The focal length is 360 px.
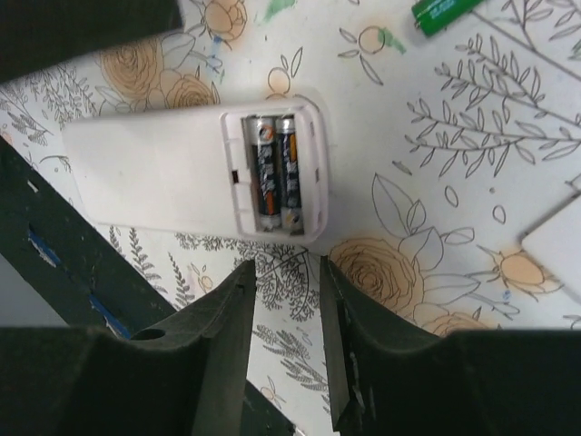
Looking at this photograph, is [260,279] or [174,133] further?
[260,279]

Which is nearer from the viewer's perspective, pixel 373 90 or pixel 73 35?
pixel 73 35

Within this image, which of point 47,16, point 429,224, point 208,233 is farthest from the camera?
point 208,233

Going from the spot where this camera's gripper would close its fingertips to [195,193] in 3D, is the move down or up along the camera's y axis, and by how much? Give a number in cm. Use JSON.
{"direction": "up", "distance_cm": 3.1}

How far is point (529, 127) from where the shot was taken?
4.01 inches

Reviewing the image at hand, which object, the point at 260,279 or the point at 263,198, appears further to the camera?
the point at 260,279

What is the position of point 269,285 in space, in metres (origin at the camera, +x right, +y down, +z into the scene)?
(-0.010, 0.031, 0.172)

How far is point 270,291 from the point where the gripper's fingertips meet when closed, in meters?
0.03

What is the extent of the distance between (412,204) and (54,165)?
0.21 metres

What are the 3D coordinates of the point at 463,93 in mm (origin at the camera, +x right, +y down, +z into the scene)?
(52, -39, 107)

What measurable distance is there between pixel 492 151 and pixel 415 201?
2.8 cm

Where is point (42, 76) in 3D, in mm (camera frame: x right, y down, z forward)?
(-138, -80, 195)

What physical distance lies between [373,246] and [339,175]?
0.03m

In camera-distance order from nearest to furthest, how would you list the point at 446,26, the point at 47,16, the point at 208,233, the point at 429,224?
the point at 47,16, the point at 446,26, the point at 429,224, the point at 208,233

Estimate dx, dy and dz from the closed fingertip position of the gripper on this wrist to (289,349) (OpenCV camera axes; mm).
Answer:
(1, 45, 32)

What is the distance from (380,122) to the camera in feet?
0.40

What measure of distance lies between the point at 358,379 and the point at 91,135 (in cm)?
15.8

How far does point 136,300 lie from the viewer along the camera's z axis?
23.7cm

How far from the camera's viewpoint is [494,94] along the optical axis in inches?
4.06

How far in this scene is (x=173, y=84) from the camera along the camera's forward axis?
6.12 inches

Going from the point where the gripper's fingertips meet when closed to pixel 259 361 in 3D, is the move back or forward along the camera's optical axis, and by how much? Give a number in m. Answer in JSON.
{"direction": "forward", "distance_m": 0.046}

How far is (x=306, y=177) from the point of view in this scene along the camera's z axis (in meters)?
0.13

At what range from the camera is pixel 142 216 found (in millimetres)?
167

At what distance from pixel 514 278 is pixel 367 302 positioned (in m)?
0.06

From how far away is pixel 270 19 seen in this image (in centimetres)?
12.6

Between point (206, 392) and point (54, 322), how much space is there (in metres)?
0.32

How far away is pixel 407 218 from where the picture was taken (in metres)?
0.13
